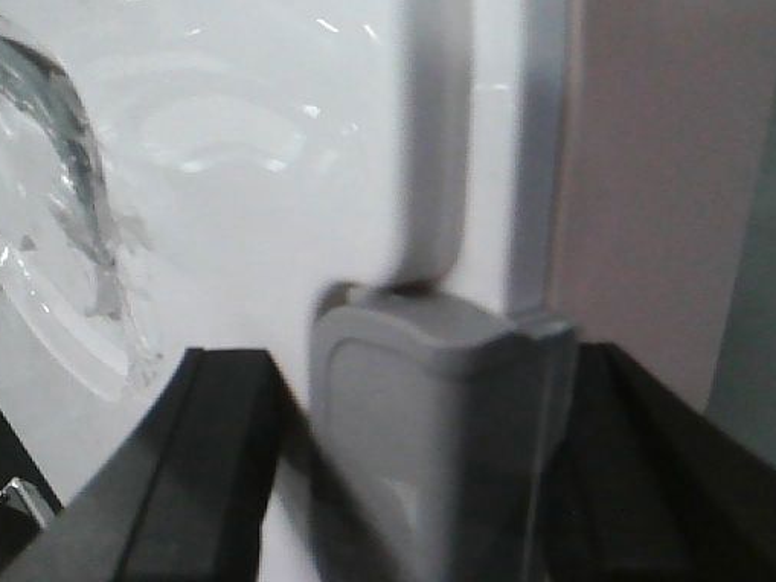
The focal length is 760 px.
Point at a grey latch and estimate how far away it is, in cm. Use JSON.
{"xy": [441, 398], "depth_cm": 8.5}
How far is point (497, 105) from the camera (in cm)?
8.8
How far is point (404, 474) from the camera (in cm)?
9.3
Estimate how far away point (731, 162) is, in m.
0.122
